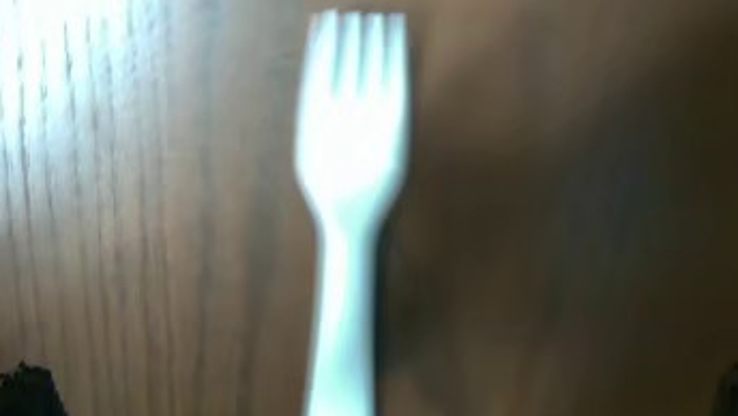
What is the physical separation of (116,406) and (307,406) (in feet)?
0.185

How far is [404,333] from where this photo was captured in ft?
0.672

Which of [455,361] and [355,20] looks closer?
[355,20]

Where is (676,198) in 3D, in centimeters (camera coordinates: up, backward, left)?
(0.3, -19.3, -8.6)

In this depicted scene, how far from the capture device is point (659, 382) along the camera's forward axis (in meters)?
0.213

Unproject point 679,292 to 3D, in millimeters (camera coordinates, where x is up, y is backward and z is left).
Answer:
(-24, -203, -90)

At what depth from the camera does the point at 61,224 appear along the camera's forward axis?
190 mm

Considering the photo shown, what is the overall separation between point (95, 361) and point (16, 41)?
9.2cm

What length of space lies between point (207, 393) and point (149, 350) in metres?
0.021

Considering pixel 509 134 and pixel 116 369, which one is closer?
pixel 509 134

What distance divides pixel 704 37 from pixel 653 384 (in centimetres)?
10.4

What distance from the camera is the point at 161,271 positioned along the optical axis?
0.643ft

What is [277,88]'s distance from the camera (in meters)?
0.179

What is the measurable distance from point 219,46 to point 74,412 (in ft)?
0.389

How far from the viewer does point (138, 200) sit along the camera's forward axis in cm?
18.9

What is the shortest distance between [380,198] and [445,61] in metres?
0.040

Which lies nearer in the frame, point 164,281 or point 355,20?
point 355,20

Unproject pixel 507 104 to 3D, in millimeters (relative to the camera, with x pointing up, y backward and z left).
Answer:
(28, -182, -37)

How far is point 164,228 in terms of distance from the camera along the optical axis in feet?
0.629

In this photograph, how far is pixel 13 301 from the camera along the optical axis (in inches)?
7.79

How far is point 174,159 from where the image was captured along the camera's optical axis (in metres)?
0.185
